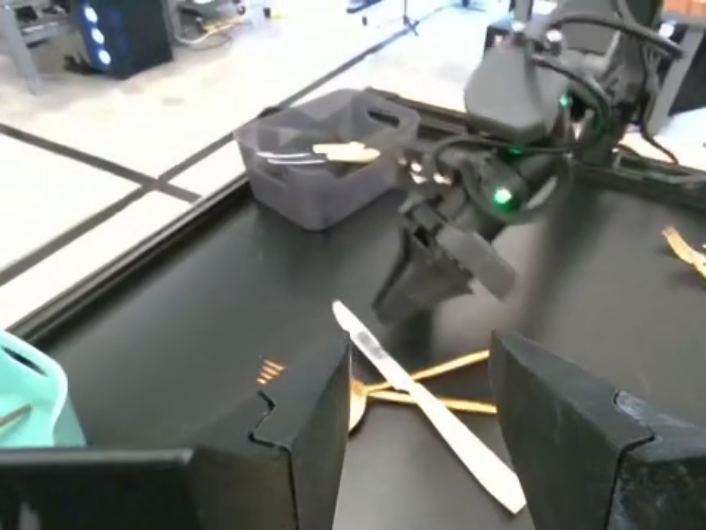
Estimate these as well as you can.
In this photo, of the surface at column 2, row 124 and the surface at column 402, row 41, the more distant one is the surface at column 402, row 41.
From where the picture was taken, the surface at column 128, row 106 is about 2.82 meters away.
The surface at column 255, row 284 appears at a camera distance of 0.48 meters.
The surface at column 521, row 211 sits 0.35 meters from the camera.
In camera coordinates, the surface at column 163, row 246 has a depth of 0.51 meters.
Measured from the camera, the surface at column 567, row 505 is 0.07 meters away.
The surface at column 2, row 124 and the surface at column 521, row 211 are 3.15 meters apart.
